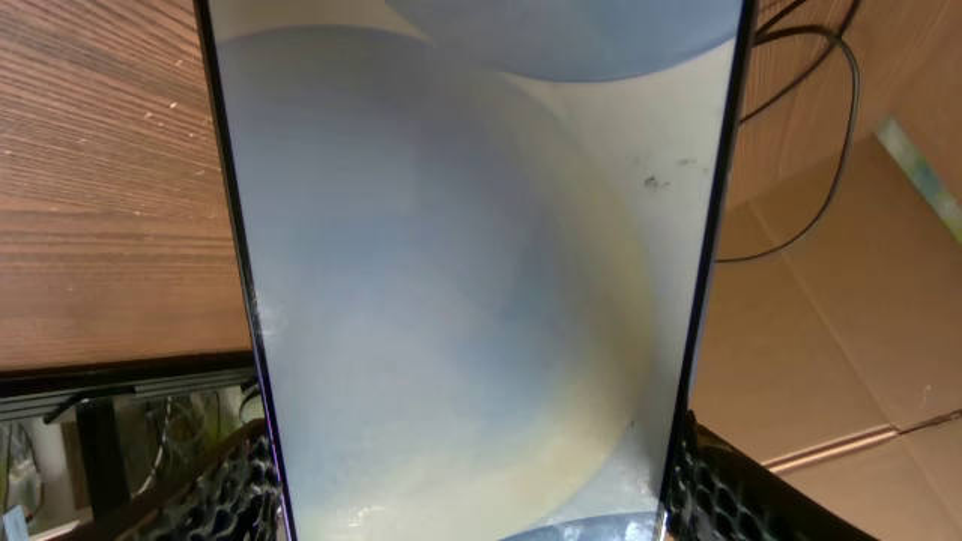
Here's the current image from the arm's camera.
Question: Shift the hand to face the phone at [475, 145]: how much over and up or down?
Answer: 0.0 cm left and 5.7 cm up, roughly.

Question: What distance separates the phone from the camera?
Answer: Close to 7.2 cm.

